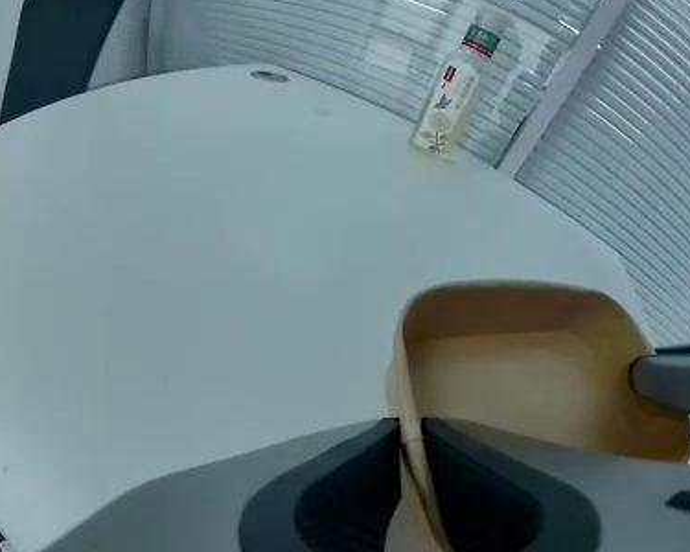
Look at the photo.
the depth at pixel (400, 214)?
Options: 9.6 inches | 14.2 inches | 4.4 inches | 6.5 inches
9.6 inches
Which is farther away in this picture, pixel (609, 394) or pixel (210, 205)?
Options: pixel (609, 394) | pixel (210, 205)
pixel (210, 205)
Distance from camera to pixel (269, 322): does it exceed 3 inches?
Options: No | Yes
Yes
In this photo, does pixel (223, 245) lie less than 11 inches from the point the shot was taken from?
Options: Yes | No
Yes
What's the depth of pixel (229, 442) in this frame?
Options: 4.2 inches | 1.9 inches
4.2 inches
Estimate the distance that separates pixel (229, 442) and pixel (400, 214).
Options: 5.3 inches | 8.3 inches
8.3 inches
